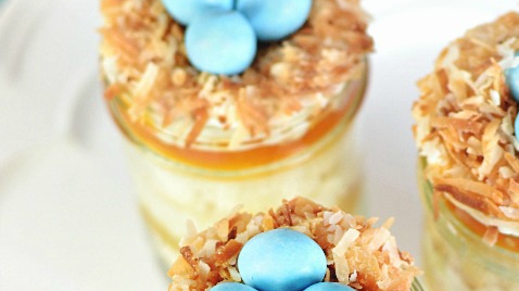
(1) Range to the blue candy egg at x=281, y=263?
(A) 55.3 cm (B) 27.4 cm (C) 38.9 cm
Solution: C
